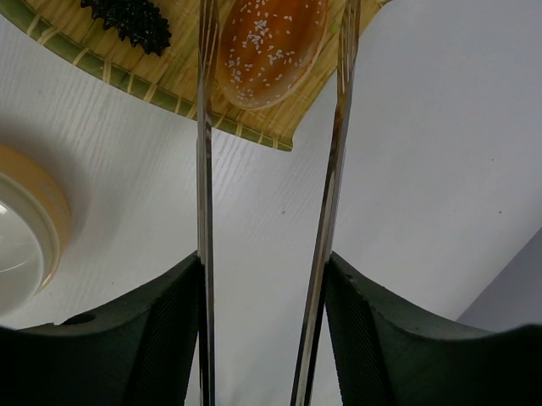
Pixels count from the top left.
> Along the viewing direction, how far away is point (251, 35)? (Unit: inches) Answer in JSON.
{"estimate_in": 6.6}
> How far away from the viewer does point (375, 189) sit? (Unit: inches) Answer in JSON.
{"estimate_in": 12.3}
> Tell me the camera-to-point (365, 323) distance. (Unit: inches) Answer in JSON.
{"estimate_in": 2.8}
